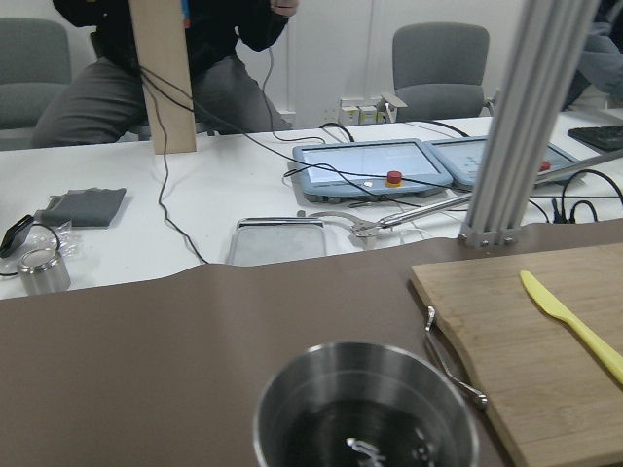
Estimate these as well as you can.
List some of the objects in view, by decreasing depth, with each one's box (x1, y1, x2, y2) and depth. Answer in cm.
gray office chair: [382, 22, 494, 122]; 191.3 cm
gray office chair: [0, 18, 71, 149]; 183.0 cm
dark gray cloth: [32, 55, 289, 148]; 117.8 cm
black keyboard: [568, 126, 623, 151]; 110.8 cm
blue tablet device: [425, 136, 577, 190]; 98.1 cm
wooden post: [129, 0, 196, 154]; 90.9 cm
blue tablet device: [293, 139, 453, 203]; 89.4 cm
dark gray cloth: [34, 188, 126, 227]; 79.9 cm
silver metal tray: [227, 217, 326, 266]; 68.5 cm
metal cup: [18, 249, 71, 295]; 60.7 cm
yellow plastic knife: [520, 270, 623, 384]; 45.0 cm
aluminum profile post: [459, 0, 599, 247]; 43.5 cm
silver metal handle: [425, 306, 489, 410]; 37.0 cm
wooden cutting board: [413, 244, 623, 467]; 36.2 cm

